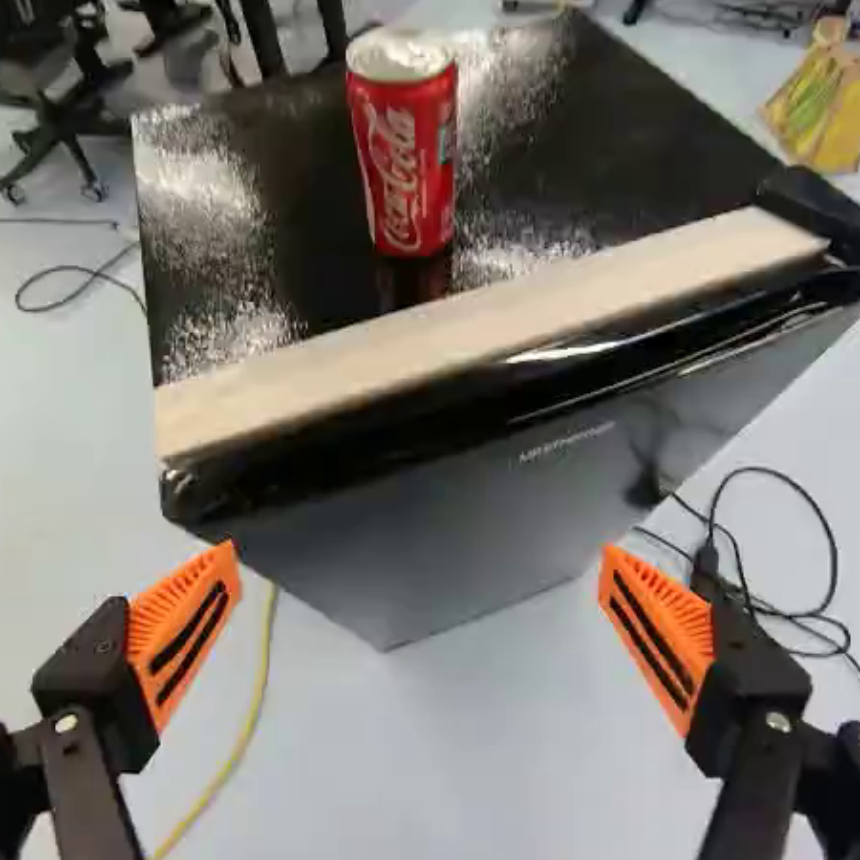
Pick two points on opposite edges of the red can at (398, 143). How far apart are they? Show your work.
Real size ≈ 5.7 cm
Edge pixels: (354, 143), (455, 143)
Size in pixels = 455 - 354 = 101 px
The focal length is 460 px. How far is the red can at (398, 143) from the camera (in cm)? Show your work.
Distance from the camera = focal length * real size / size in pixels = 460 * 5.7 / 101 = 26.0 cm
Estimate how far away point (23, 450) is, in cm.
119.6
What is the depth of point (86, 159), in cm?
171.0
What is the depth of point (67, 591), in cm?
101.1
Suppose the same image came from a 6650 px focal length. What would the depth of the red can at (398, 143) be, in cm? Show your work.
Distance from the camera = focal length * real size / size in pixels = 6650 * 5.7 / 101 = 375.3 cm
